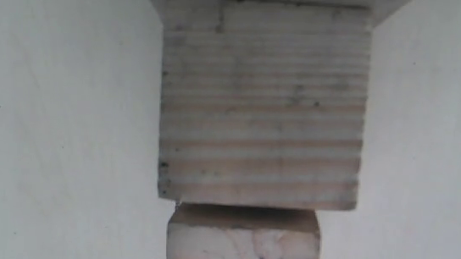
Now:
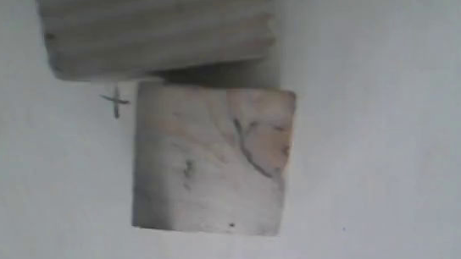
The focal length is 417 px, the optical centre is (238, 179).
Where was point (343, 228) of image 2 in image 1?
out of view
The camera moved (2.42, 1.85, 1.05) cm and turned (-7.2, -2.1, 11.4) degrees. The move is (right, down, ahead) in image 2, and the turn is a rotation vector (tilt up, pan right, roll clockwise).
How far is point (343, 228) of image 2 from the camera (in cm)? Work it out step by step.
Same point in image 1: out of view, so can't triangulate
Depth by eye ≈ 15.3 cm
